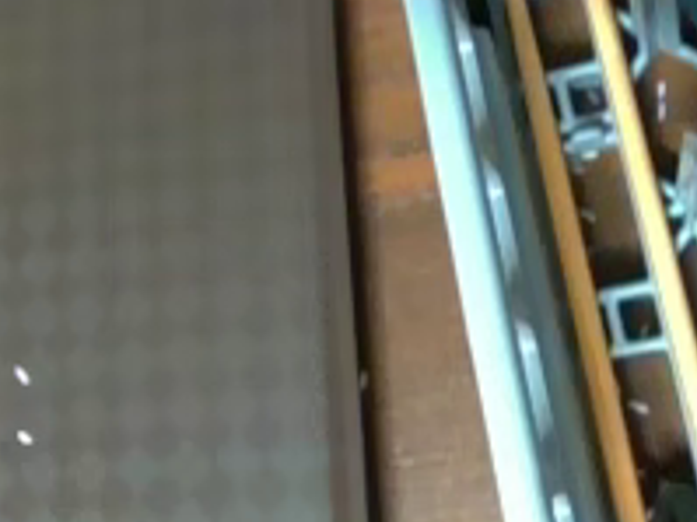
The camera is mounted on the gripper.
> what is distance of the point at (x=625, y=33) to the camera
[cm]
~33.7 centimeters
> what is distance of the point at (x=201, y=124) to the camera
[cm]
~38.1 centimeters
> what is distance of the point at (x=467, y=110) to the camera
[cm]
~26.0 centimeters
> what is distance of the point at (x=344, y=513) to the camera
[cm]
~35.0 centimeters
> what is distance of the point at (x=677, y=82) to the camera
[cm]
~33.7 centimeters
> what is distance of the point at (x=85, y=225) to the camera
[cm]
~38.8 centimeters
